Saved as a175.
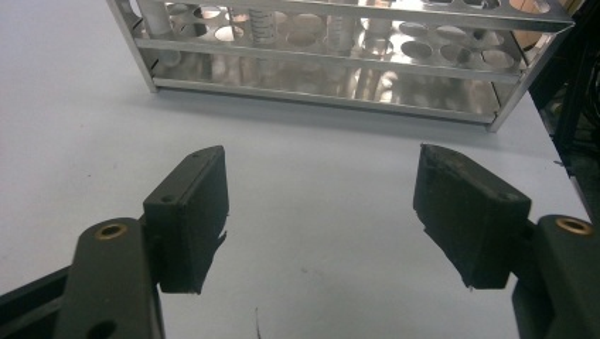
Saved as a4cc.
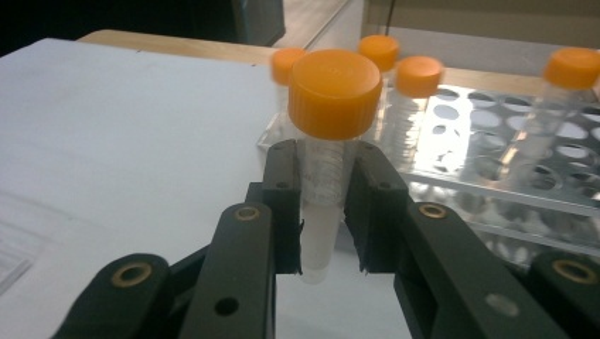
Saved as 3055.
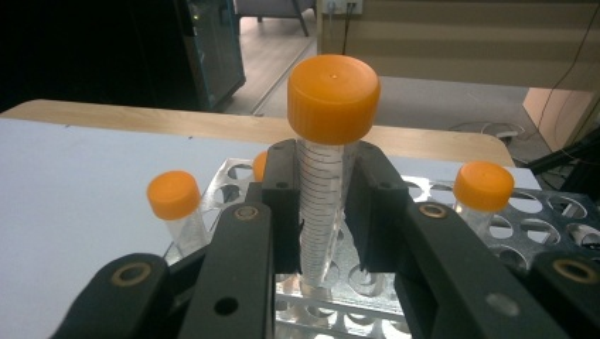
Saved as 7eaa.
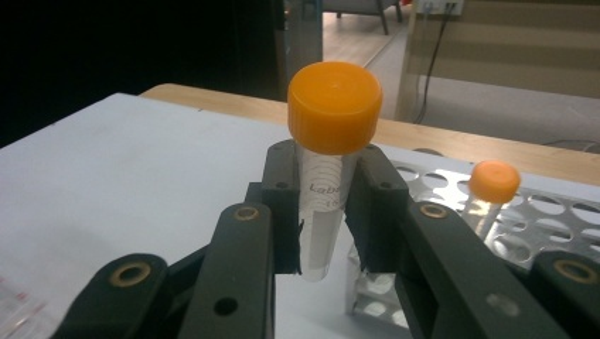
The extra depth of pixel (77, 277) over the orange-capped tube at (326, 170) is 192 mm.
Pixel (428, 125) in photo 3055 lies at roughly 1720 mm from the camera.
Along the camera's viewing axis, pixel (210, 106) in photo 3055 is 1667 mm out.
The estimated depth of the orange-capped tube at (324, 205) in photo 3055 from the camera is 84 mm.
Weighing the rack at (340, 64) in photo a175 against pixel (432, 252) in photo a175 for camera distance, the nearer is pixel (432, 252) in photo a175.
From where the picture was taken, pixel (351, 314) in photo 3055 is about 151 mm away.
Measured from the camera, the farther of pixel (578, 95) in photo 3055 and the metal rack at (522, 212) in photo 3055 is pixel (578, 95) in photo 3055.
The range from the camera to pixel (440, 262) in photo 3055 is 55 mm.
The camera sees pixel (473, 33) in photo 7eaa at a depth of 1235 mm.
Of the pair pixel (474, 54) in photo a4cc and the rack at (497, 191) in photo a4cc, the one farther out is pixel (474, 54) in photo a4cc.
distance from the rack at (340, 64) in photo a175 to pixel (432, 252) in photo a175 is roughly 116 mm
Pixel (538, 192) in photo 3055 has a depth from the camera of 197 mm.
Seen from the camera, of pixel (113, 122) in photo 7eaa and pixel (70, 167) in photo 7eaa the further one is pixel (113, 122) in photo 7eaa.
